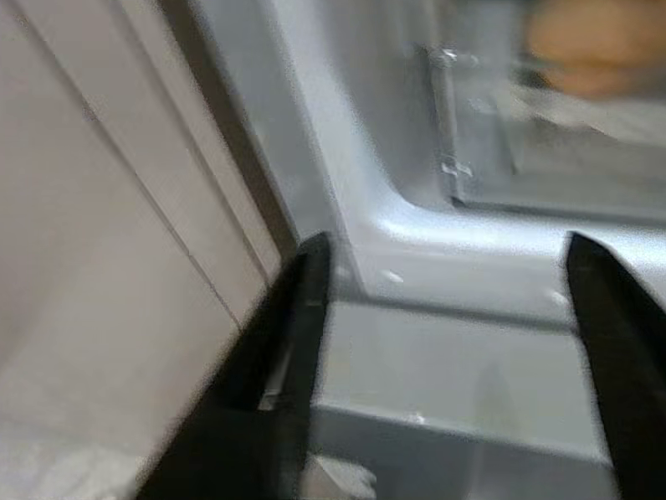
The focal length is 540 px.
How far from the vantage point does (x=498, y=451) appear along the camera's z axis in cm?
22.4

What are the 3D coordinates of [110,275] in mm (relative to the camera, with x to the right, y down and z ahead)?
(-149, 18, 385)

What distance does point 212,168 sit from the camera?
0.26m

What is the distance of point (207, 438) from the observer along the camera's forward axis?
0.07m

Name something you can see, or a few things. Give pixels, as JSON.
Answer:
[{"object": "pale frame ledge", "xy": [538, 253]}]

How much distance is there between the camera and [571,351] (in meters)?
0.23

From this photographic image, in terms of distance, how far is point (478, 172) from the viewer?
21.7cm

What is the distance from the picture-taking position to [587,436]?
0.21m

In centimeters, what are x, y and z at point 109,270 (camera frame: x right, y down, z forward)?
(-14.7, 1.4, 37.9)

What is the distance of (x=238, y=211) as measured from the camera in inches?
11.16

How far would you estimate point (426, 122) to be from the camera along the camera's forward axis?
209mm
